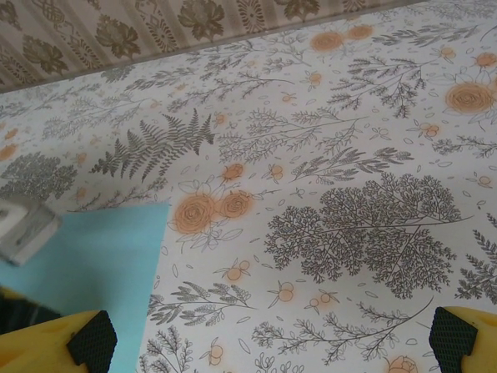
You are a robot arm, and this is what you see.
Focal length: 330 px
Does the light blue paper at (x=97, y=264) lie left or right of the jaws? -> Hmm, left.
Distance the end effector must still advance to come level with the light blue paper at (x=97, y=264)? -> Still 18.7 cm.
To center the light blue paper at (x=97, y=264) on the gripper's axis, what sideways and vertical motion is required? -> Go 16.5 cm to the left and 11.6 cm down.
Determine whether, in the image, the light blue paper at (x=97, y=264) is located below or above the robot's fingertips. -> In the image, the light blue paper at (x=97, y=264) is above the robot's fingertips.
